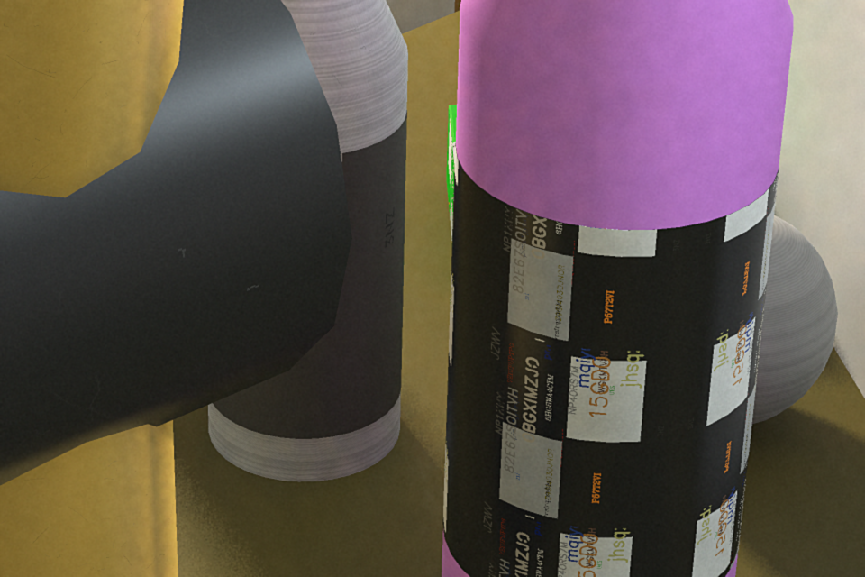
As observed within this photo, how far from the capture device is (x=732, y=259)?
0.588m

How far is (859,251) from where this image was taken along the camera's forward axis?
78.5cm

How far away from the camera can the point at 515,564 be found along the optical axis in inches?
24.72

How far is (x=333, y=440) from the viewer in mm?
740

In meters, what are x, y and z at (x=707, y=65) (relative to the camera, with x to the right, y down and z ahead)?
(0.060, -0.048, 0.557)

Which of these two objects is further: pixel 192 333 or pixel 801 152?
pixel 801 152

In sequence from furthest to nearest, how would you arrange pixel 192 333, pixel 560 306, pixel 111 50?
pixel 560 306, pixel 192 333, pixel 111 50

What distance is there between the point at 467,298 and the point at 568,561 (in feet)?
0.227

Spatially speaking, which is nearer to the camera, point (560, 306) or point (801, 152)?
point (560, 306)

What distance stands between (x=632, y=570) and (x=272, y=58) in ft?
0.631

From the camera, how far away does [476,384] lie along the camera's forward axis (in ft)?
2.015

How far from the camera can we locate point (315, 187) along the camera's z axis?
49.1 centimetres

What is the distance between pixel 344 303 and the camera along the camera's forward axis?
718 millimetres

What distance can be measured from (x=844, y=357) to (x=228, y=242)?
14.46 inches

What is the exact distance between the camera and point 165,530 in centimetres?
53.2

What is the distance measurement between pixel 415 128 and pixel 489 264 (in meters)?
0.349

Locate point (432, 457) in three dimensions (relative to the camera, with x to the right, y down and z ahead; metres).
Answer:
(0.000, 0.050, 0.758)

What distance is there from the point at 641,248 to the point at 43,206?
6.58 inches

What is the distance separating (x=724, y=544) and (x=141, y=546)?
17.7 centimetres

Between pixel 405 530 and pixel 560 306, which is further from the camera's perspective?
pixel 405 530

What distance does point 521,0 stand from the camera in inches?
22.13

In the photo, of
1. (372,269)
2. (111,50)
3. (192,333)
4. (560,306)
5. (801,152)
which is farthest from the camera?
(801,152)

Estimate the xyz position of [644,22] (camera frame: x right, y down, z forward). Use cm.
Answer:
(4.6, -5.7, 55.2)
